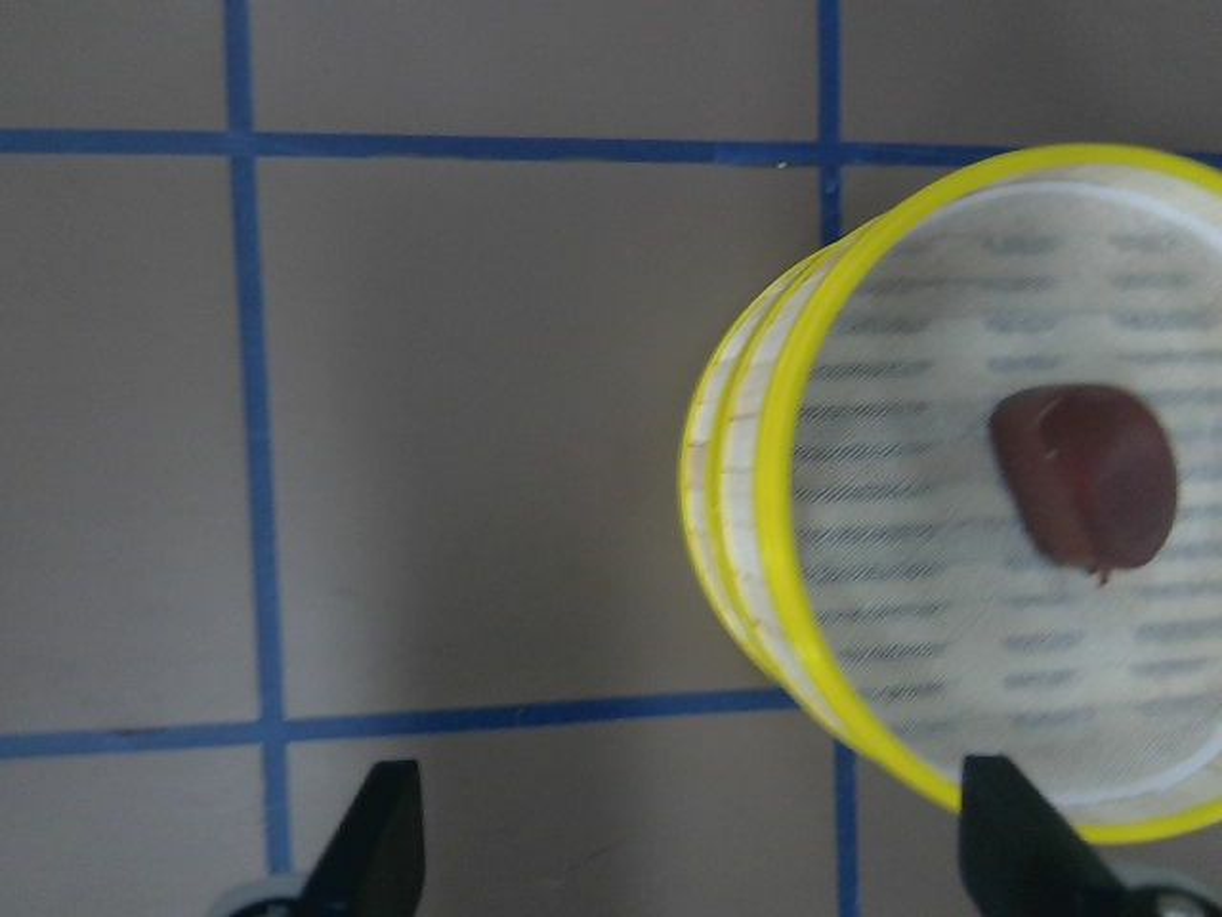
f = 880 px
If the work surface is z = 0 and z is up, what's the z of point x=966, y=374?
Its height is 74 millimetres.
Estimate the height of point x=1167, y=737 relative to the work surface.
Its height is 89 millimetres.
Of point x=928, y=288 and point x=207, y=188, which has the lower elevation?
It's point x=207, y=188.
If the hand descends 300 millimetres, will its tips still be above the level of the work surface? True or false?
False
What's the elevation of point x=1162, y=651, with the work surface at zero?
It's 84 millimetres up.
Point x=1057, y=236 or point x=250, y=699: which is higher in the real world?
It's point x=1057, y=236.
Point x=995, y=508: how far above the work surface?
It's 72 millimetres up.
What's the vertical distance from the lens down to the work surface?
It's 367 millimetres up.
